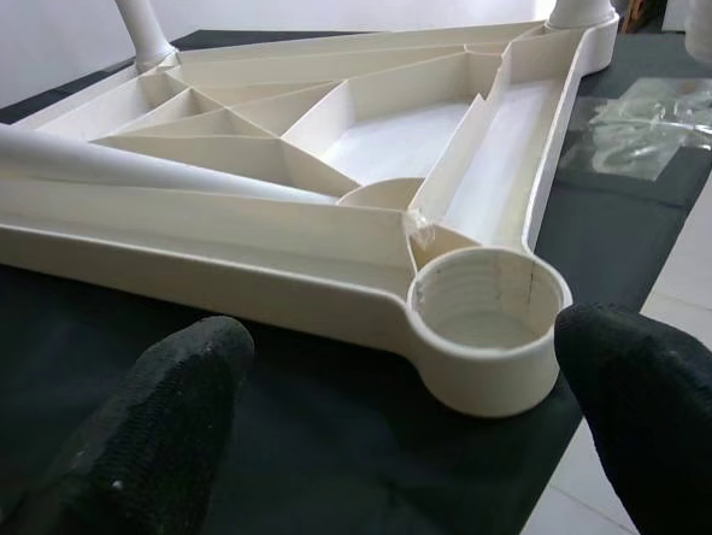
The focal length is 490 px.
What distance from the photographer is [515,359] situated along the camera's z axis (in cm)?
13.5

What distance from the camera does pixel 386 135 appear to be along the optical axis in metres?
0.33

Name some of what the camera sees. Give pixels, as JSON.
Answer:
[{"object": "crumpled clear plastic bag", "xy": [645, 123]}]

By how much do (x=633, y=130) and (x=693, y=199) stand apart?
0.288 feet

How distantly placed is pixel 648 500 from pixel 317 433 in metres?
0.11

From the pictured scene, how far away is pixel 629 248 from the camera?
21.9 centimetres

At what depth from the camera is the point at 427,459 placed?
0.14m

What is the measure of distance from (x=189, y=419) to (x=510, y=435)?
0.343 feet

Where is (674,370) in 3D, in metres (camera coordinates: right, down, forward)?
(0.044, 0.014, 0.065)

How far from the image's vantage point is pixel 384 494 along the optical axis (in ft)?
0.46

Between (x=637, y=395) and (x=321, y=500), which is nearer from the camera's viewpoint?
(x=637, y=395)

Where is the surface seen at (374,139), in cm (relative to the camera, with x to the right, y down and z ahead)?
(1.2, -8.5, 32.5)

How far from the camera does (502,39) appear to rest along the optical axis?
37.0 centimetres

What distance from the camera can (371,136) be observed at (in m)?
0.33

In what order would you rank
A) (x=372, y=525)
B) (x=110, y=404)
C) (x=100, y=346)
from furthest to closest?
(x=100, y=346) → (x=372, y=525) → (x=110, y=404)

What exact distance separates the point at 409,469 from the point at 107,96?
0.42 metres

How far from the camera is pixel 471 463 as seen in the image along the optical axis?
0.14m

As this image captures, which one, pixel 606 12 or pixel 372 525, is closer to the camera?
pixel 372 525
